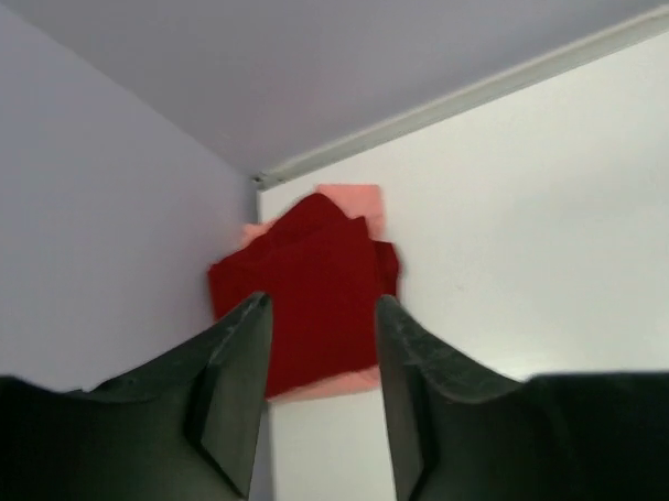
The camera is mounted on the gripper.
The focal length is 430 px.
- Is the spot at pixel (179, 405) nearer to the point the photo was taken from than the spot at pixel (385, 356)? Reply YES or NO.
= YES
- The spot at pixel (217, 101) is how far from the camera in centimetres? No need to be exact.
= 58
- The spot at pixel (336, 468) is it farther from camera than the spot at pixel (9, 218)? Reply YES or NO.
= YES
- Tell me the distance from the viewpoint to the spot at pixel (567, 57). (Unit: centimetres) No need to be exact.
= 55
